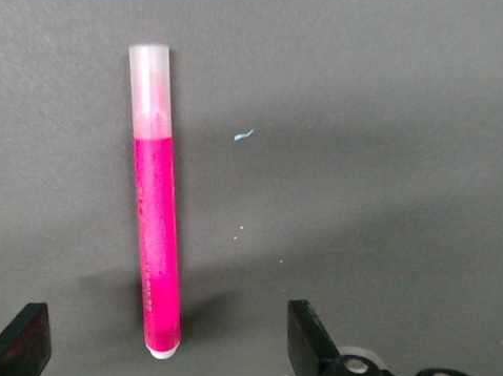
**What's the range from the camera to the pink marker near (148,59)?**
16.0cm

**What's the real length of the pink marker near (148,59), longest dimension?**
13.7cm

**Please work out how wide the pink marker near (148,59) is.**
1.5cm

